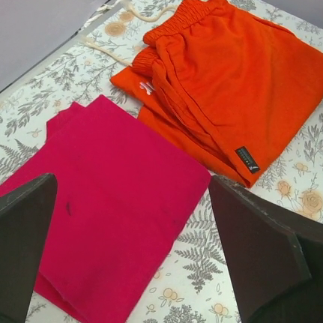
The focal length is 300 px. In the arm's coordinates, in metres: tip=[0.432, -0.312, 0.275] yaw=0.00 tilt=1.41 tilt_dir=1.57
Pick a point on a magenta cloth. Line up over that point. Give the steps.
Magenta cloth: pixel (111, 203)
Spot straight below the gripper: (134, 260)
Gap right in the image ≈ -0.030 m
Gap up in the image ≈ 0.068 m
Image right, in the arm's axes = (cos(yaw), sin(yaw)) = (cos(0.00), sin(0.00)) = (1.000, 0.000)
Image up, in the arm's axes = (-sin(yaw), cos(yaw)) = (0.000, 1.000)
Move = gap right × image right + gap up × image up = -0.030 × (1.000, 0.000) + 0.068 × (0.000, 1.000) = (-0.030, 0.068) m
Target = tip + move = (0.432, -0.312) + (-0.030, 0.068) = (0.402, -0.244) m
Distance to move = √((-0.030)² + 0.068²) = 0.074 m
Lined up before moving (within 0.02 m)? 0.074 ≥ 0.02, so no
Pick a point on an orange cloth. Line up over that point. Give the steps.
Orange cloth: pixel (238, 76)
Spot straight below the gripper: (134, 260)
Gap right in the image ≈ 0.157 m
Gap up in the image ≈ 0.259 m
Image right, in the arm's axes = (cos(yaw), sin(yaw)) = (cos(0.00), sin(0.00)) = (1.000, 0.000)
Image up, in the arm's axes = (-sin(yaw), cos(yaw)) = (0.000, 1.000)
Move = gap right × image right + gap up × image up = 0.157 × (1.000, 0.000) + 0.259 × (0.000, 1.000) = (0.157, 0.259) m
Target = tip + move = (0.432, -0.312) + (0.157, 0.259) = (0.589, -0.053) m
Distance to move = √(0.157² + 0.259²) = 0.303 m
Lined up before moving (within 0.02 m)? 0.303 ≥ 0.02, so no
